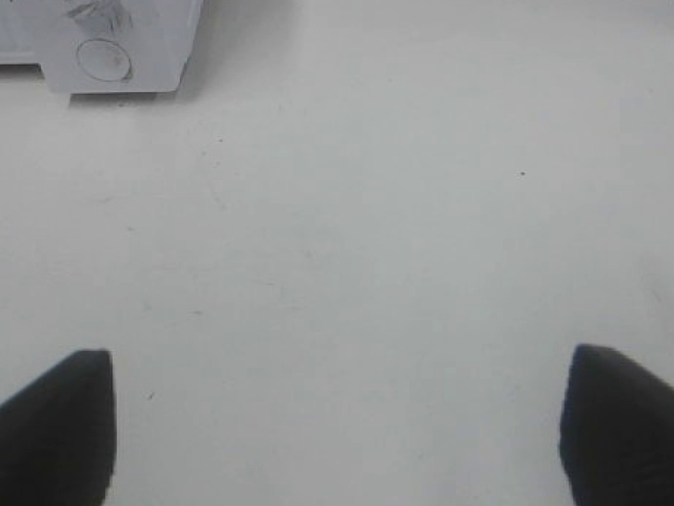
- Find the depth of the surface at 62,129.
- 523 mm.
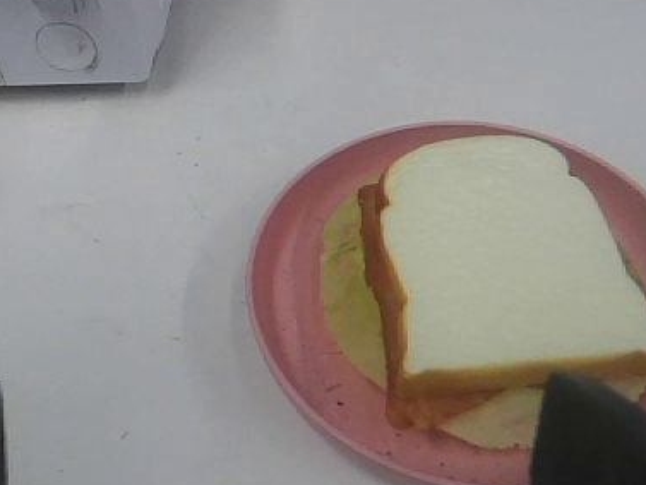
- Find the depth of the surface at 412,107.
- 524 mm.
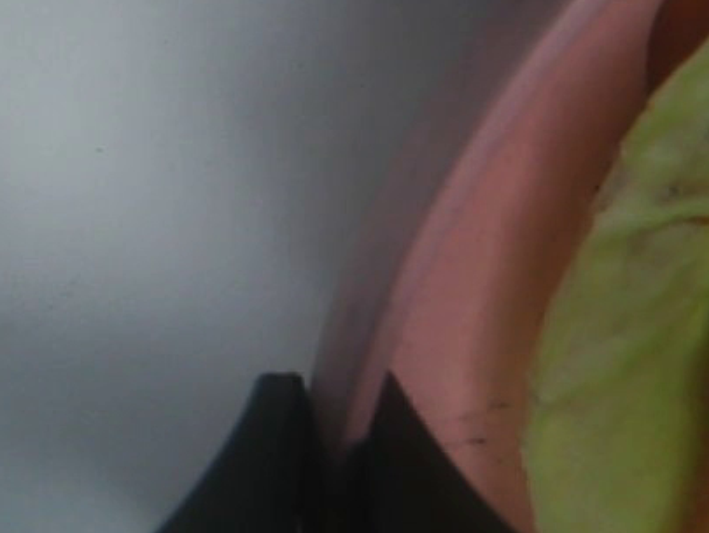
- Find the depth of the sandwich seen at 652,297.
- 119 mm.
